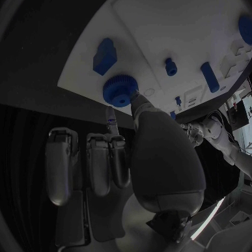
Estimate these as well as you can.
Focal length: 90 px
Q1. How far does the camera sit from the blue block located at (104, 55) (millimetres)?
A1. 62

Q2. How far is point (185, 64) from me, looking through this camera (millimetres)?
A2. 93

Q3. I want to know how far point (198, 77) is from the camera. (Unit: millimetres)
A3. 114

